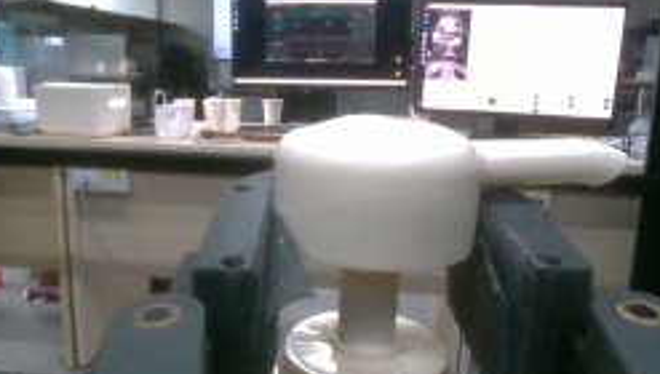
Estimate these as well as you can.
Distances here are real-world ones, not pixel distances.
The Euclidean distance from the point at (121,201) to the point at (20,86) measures 68 centimetres.
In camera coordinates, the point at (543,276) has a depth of 7 centimetres.
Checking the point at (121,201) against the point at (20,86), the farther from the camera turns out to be the point at (20,86).
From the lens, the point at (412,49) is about 193 centimetres away.
